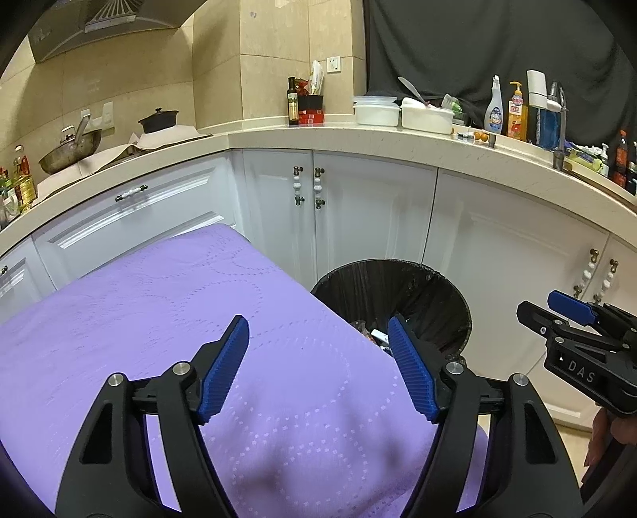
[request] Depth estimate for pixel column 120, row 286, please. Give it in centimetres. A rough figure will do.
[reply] 31 centimetres
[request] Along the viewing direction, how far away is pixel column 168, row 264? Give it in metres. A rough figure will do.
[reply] 0.36 metres
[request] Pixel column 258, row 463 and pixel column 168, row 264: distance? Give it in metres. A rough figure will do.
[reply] 0.35 metres
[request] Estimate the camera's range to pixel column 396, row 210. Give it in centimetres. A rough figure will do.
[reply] 57 centimetres
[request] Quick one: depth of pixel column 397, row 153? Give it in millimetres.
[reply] 470 millimetres
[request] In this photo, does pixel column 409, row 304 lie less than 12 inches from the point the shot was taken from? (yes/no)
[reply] no
